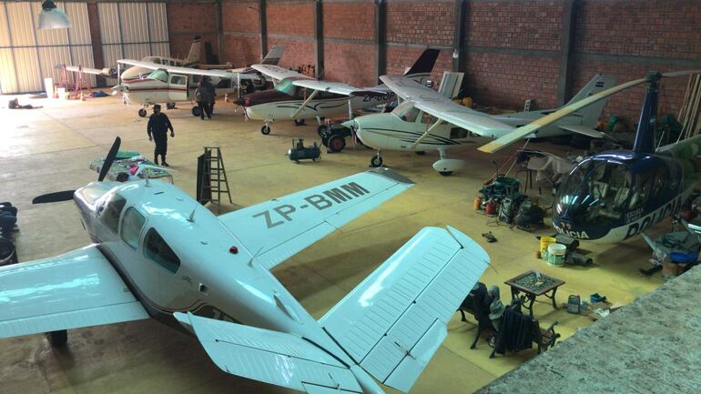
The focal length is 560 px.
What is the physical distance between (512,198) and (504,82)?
9.55 metres

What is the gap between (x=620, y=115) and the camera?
55.7 feet

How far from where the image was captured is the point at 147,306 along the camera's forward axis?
22.2ft

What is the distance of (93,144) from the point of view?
18.5m

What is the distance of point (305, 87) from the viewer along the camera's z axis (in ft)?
64.0

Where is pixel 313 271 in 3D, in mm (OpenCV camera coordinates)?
(-613, 1242, 9391)

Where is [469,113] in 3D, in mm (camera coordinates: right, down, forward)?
(2863, -2018, 13602)

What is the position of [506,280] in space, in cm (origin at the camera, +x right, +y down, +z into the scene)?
(244, 131, 880)

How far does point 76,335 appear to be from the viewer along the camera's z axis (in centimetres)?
759

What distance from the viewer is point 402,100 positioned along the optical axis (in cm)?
1822

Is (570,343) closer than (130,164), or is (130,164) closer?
(570,343)

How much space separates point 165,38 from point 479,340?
103 ft

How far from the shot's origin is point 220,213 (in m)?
12.1

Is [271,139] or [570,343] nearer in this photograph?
[570,343]

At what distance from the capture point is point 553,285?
7.79m

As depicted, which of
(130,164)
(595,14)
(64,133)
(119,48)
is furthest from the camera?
(119,48)

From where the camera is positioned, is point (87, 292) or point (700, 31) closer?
point (87, 292)

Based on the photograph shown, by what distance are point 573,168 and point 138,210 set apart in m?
7.04

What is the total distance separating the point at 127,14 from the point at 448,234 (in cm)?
3158

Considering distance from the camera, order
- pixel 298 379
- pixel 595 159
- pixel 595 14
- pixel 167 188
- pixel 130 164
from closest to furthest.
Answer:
pixel 298 379
pixel 167 188
pixel 595 159
pixel 130 164
pixel 595 14

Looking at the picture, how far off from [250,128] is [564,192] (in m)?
13.9

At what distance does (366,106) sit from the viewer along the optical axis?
66.2 ft

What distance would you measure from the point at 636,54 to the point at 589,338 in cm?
1620
